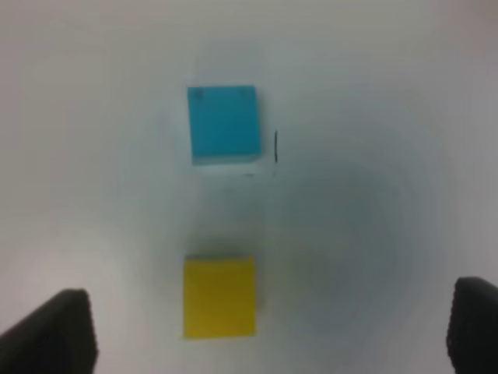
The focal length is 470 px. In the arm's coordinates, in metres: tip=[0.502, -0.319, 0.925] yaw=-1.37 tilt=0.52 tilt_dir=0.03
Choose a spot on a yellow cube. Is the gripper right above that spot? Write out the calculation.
Yellow cube: at (219, 286)
Spot straight below the gripper: (231, 276)
Gap right in the picture ≈ -0.007 m
Gap up in the picture ≈ -0.006 m
Picture right, in the arm's axes = (cos(yaw), sin(yaw)) = (cos(-1.37), sin(-1.37)) = (0.199, -0.980)
Picture up, in the arm's axes = (-sin(yaw), cos(yaw)) = (0.980, 0.199)
Move = gap right · picture right + gap up · picture up = -0.007 · (0.199, -0.980) + (-0.006) · (0.980, 0.199) = (-0.007, 0.006) m
Target = tip + move = (0.502, -0.319) + (-0.007, 0.006) = (0.495, -0.313) m
Length of the move = √((-0.007)² + 0.006²) = 0.009 m
Lined up (within 0.02 m)? 0.009 < 0.02, so yes
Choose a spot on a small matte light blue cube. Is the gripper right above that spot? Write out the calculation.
Small matte light blue cube: at (226, 134)
Spot straight below the gripper: (231, 276)
Gap right in the picture ≈ -0.003 m
Gap up in the picture ≈ 0.079 m
Picture right, in the arm's axes = (cos(yaw), sin(yaw)) = (cos(-1.37), sin(-1.37)) = (0.199, -0.980)
Picture up, in the arm's axes = (-sin(yaw), cos(yaw)) = (0.980, 0.199)
Move = gap right · picture right + gap up · picture up = -0.003 · (0.199, -0.980) + 0.079 · (0.980, 0.199) = (0.077, 0.019) m
Target = tip + move = (0.502, -0.319) + (0.077, 0.019) = (0.579, -0.300) m
Length of the move = √(0.077² + 0.019²) = 0.079 m
Lined up (within 0.02 m)? 0.079 ≥ 0.02, so no
